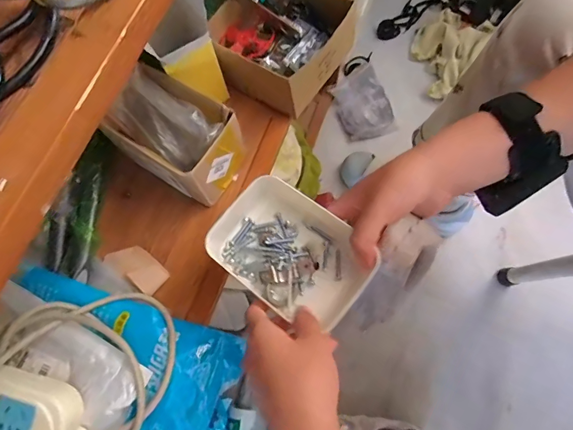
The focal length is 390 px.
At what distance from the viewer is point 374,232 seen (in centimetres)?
30.9

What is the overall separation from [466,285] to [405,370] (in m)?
0.199

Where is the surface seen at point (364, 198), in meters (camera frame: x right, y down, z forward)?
(0.066, -0.014, 0.326)

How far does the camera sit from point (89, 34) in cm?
14.5

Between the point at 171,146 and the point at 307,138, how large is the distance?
42.6 centimetres

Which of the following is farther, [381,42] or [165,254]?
[381,42]

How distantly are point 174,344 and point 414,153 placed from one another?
289 mm

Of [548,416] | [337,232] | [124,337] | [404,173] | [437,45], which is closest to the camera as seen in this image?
[404,173]

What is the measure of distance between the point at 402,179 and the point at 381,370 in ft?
1.739

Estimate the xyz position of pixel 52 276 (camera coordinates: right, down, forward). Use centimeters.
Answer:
(-25.1, 6.6, 41.3)

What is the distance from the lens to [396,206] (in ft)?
1.016

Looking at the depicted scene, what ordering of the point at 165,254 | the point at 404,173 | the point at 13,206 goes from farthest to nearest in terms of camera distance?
the point at 165,254, the point at 404,173, the point at 13,206

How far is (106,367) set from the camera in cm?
35.2

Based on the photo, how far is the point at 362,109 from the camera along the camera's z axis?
839mm

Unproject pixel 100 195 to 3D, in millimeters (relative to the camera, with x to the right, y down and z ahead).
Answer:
(-214, -22, 444)

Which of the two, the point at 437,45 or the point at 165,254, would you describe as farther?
the point at 437,45

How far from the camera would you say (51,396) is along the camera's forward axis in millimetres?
315

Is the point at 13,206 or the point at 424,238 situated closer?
the point at 13,206

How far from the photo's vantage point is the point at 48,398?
313 mm

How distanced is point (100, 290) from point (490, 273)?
2.240 feet

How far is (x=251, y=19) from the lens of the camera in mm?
493

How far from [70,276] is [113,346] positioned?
105mm

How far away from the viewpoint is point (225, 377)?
15.33 inches
